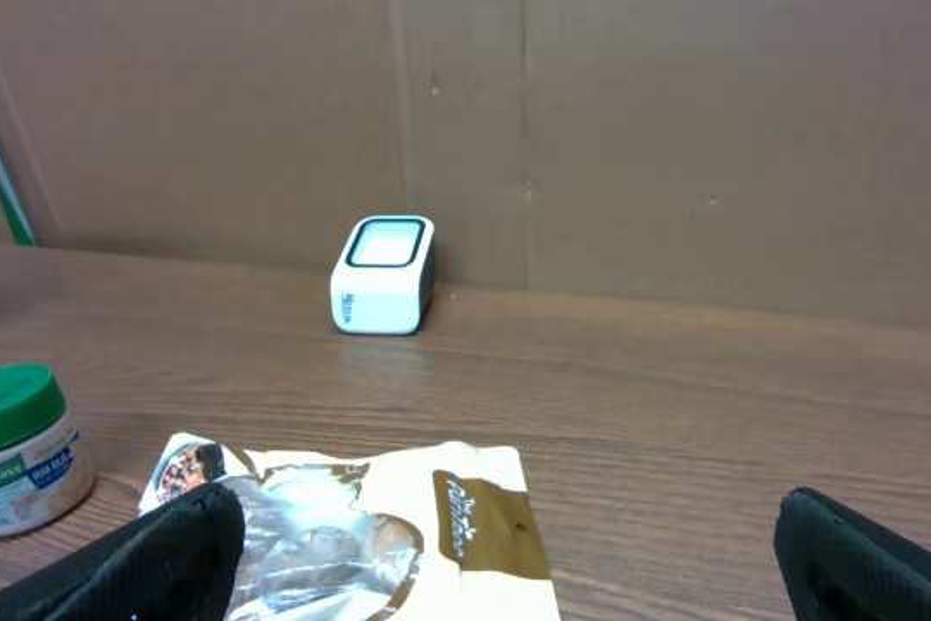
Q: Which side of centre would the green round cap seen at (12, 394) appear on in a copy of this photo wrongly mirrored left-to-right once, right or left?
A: right
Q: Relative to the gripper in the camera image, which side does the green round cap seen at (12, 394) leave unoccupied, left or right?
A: right
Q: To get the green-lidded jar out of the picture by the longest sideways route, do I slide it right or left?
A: right
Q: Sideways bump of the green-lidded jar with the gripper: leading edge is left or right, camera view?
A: left
